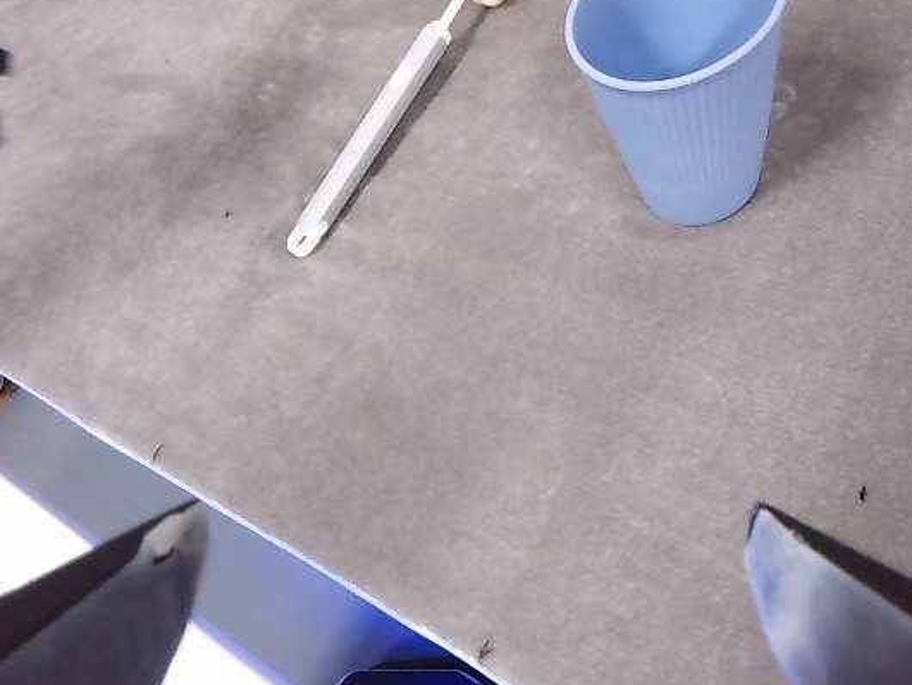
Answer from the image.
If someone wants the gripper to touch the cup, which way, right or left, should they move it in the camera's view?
right
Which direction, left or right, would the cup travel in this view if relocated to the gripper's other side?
left
